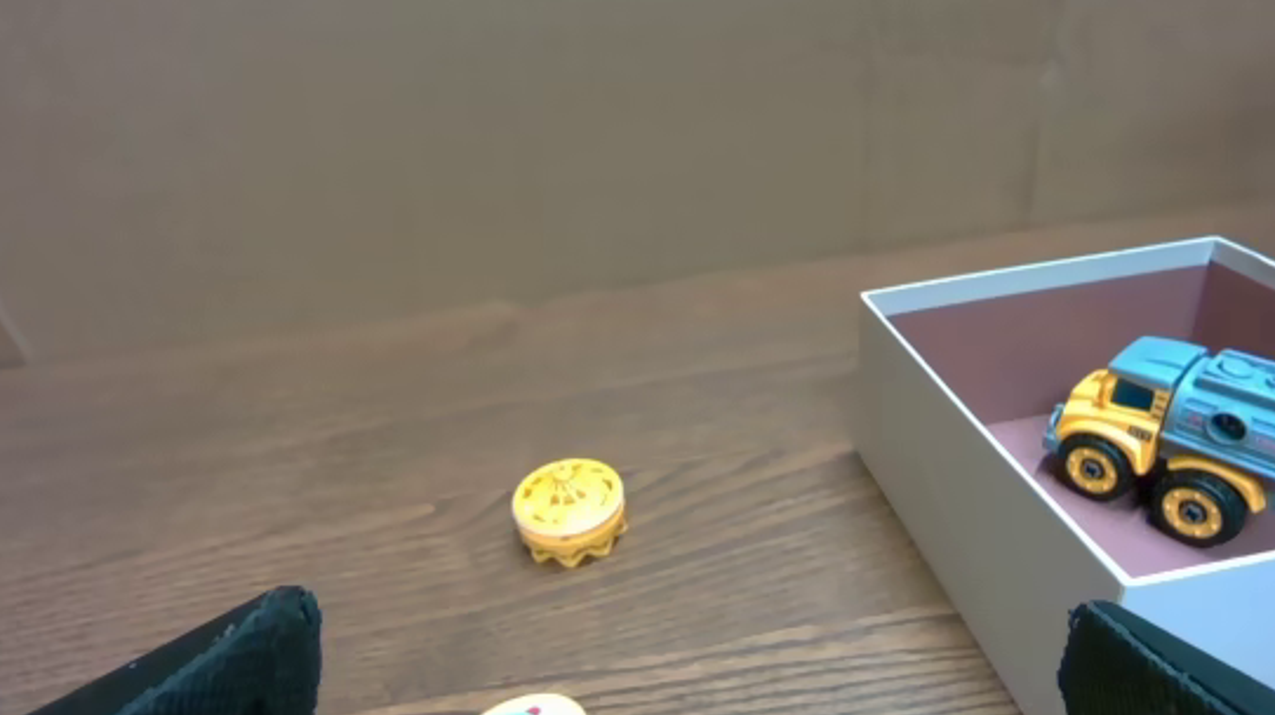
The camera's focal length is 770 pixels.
- estimated width of the yellow round toy located at (570, 497) (millimetres): 49
- depth of the yellow round toy located at (570, 497) (millimetres): 348
